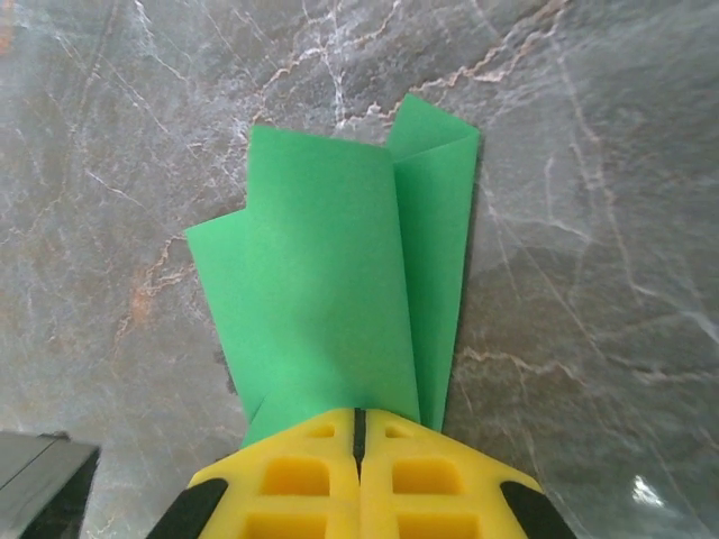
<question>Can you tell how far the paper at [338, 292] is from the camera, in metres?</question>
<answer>It's 0.086 metres away.</answer>
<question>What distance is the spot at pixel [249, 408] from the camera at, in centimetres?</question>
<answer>About 11.9 centimetres.</answer>
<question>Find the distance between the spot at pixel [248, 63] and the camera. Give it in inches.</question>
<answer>I'd estimate 3.7 inches.</answer>
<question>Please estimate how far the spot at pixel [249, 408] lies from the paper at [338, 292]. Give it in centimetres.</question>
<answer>My estimate is 5.4 centimetres.</answer>
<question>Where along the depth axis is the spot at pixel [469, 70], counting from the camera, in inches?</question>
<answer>About 2.8 inches.</answer>
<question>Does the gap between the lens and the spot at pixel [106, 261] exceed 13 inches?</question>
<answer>Nope.</answer>
